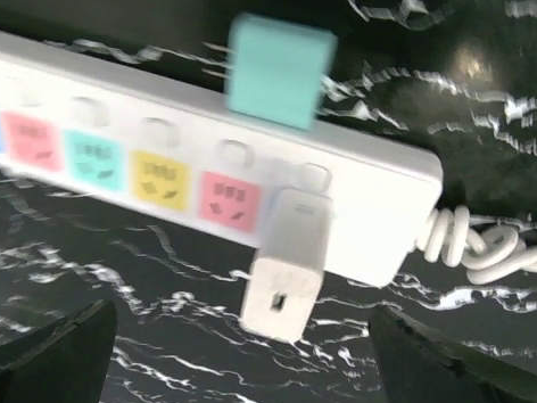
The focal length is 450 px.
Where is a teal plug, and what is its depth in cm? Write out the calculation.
Pixel: (275, 70)
Endpoints: (262, 120), (287, 22)
Size in the image = √((287 − 262)² + (120 − 22)²) = 101 px
Physical size ≈ 4.4 cm
Depth = focal length × physical size / size in the image = 450 × 4.4 / 101 = 19.6 cm
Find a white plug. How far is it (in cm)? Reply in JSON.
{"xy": [287, 265], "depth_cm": 19.3}
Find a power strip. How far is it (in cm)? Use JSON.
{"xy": [88, 140], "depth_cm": 25.1}
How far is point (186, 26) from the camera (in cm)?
22.4
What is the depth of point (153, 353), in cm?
44.0
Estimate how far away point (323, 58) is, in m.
0.192
